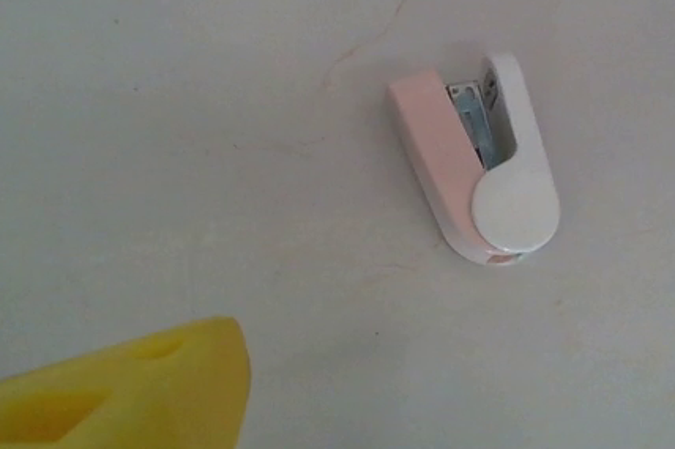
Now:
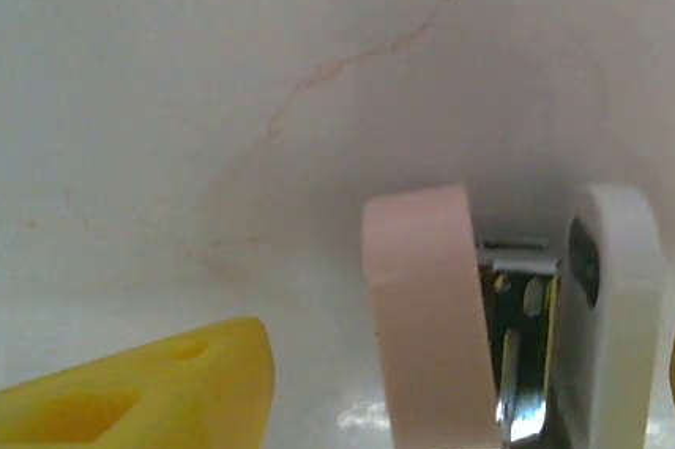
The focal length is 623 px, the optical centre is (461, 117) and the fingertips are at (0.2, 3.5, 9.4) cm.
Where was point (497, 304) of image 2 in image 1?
[456, 102]
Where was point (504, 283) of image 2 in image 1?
[457, 94]
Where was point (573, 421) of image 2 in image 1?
[508, 147]
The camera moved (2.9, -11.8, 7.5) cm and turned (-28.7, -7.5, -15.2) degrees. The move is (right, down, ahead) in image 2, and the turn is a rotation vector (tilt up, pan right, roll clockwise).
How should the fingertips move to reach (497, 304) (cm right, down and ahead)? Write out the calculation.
Same point in image 1: (456, 102)
Lens distortion: small
Corrected for the turn = (456, 102) rotated by (28.7, 7.5, 15.2) degrees = (596, -231)
Shift in y = -231 − 304 = -535 px
Pixels from centre = -231 − 117 = -348 px
Depth = (focal length × move down − pixels from centre × move ahead) ÷ shift = (623 × (-11.8) − (-348) × 7.5) ÷ (-535) = (-7351.4 − (-2610)) ÷ (-535) = -4741.4 ÷ (-535) = 8.9 cm
Right of the camera = (x − centre x) × depth ÷ focal length = (497 − 461) × 8.9 ÷ 623 = 0.5 cm
Down from the camera = (y − centre y) × depth ÷ focal length = (304 − 117) × 8.9 ÷ 623 = 2.7 cm
Offset = (right, down, depth) − fingertips = (0.5, 2.7, 8.9) − (0.2, 3.5, 9.4) = (0.3, -0.8, -0.5) cm
Is that point where the fingertips would close? yes
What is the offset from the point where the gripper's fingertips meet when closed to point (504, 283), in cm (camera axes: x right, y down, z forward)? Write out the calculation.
Same point in image 1: (457, 94)
Lens distortion: small
Corrected for the turn = (457, 94) rotated by (28.7, 7.5, 15.2) degrees = (600, -241)
Shift in y = -241 − 283 = -524 px
Pixels from centre = -241 − 117 = -358 px
Depth = (focal length × move down − pixels from centre × move ahead) ÷ shift = (623 × (-11.8) − (-358) × 7.5) ÷ (-524) = (-7351.4 − (-2685)) ÷ (-524) = -4666.4 ÷ (-524) = 8.9 cm
Right of the camera = (x − centre x) × depth ÷ focal length = (504 − 461) × 8.9 ÷ 623 = 0.6 cm
Down from the camera = (y − centre y) × depth ÷ focal length = (283 − 117) × 8.9 ÷ 623 = 2.4 cm
Offset = (right, down, depth) − fingertips = (0.6, 2.4, 8.9) − (0.2, 3.5, 9.4) = (0.4, -1.1, -0.5) cm
Is that point where the fingertips would close? maybe
